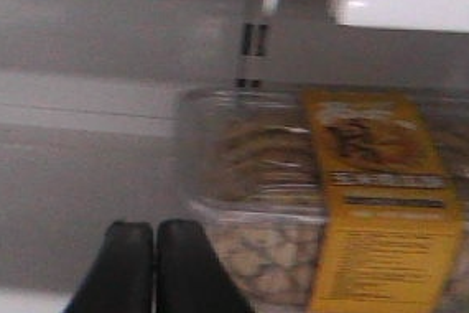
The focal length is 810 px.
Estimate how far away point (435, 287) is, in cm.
47.4
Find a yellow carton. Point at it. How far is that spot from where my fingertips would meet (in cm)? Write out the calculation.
Where the fingertips would meet: at (152, 284), depth ≈ 12.0 cm
Yellow carton: at (395, 223), depth ≈ 44.4 cm
Ahead = object depth - fingertip depth = 44.4 - 12.0 = 32.4 cm
Right of the fingertips ≈ 13.3 cm
Down from the fingertips ≈ 4.7 cm
Straight-line distance = sqrt(ahead^2 + right^2 + down^2) = sqrt(32.4^2 + 13.3^2 + 4.7^2) = 35.3 cm
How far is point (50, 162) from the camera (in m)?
0.66
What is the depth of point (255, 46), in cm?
64.6
